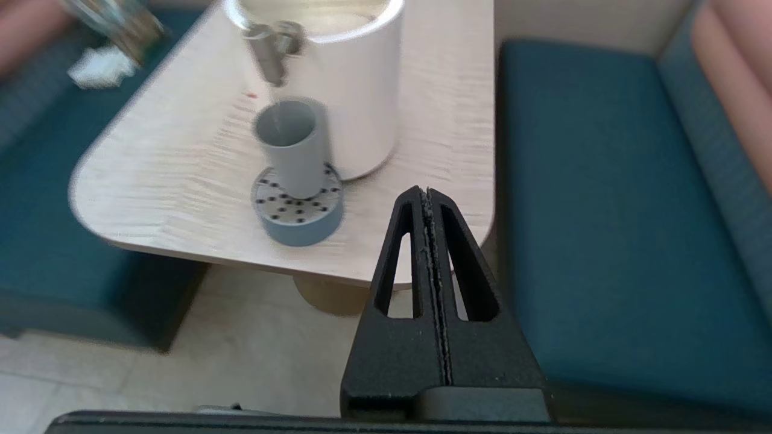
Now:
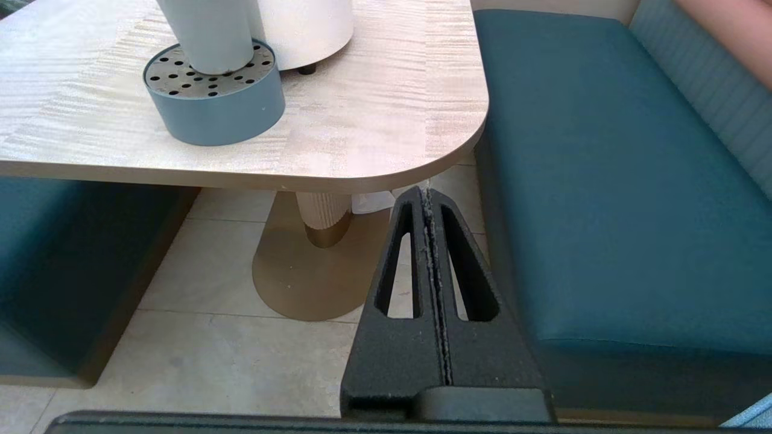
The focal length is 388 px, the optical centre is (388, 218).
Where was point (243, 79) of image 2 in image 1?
[320, 206]
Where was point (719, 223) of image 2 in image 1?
[689, 284]
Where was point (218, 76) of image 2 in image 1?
[302, 200]
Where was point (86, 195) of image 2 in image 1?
hidden
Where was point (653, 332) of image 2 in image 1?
[611, 375]
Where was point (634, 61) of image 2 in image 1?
[652, 108]
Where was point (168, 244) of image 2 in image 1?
hidden
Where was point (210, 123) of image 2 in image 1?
[296, 236]
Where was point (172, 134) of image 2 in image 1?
[269, 236]
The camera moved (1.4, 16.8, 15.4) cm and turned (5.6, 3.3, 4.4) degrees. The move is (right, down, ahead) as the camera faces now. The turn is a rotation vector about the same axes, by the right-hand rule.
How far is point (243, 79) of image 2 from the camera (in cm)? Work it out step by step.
In image 1: (320, 206)
Lens distortion: small
Without the rotation = (320, 206) rotated by (-5.6, -3.3, -4.4) degrees = (297, 250)
Shift in y = 250 - 79 = 171 px
Pixels from centre = 250 - 218 = 32 px
Depth = (focal length * move down - pixels from centre * move ahead) / shift = (388 * 16.8 - 32 * 15.4) / 171 = (6518.4 - 492.8) / 171 = 6025.6 / 171 = 35.2 cm
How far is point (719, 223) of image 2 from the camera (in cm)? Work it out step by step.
In image 1: (689, 284)
Lens distortion: small
Without the rotation = (689, 284) rotated by (-5.6, -3.3, -4.4) degrees = (665, 298)
Shift in y = 298 - 223 = 75 px
Pixels from centre = 298 - 218 = 80 px
Depth = (focal length * move down - pixels from centre * move ahead) / shift = (388 * 16.8 - 80 * 15.4) / 75 = (6518.4 - 1232) / 75 = 5286.4 / 75 = 70.5 cm
